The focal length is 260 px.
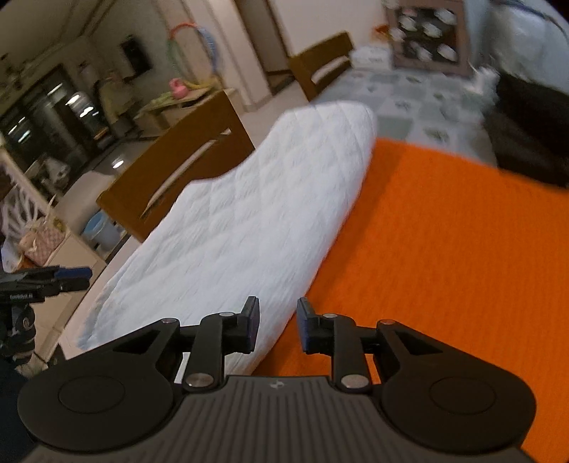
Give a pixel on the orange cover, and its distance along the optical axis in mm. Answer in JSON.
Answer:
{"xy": [444, 256], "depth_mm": 283}

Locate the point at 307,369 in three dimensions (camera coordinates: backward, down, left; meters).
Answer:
(-0.260, 0.136, -0.028)

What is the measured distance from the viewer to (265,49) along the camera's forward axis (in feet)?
9.321

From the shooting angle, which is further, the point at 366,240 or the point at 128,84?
the point at 128,84

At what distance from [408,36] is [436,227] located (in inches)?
28.34

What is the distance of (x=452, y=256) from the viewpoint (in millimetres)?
279

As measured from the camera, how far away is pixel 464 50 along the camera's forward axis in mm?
505

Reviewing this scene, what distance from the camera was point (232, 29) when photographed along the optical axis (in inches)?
85.44

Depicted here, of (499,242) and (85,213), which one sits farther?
(85,213)

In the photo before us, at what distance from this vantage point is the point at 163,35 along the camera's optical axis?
2378mm

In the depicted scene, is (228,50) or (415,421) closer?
(415,421)

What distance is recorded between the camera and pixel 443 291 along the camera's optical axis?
0.856 feet

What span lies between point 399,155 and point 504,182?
0.643 ft

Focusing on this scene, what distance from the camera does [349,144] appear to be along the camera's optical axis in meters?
0.360

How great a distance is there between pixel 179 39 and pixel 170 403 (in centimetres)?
358.8

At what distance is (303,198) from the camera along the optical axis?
33.0 cm

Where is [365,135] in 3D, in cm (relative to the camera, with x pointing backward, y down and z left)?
(-36.6, -15.9, -12.7)

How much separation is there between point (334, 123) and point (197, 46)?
303.9 cm
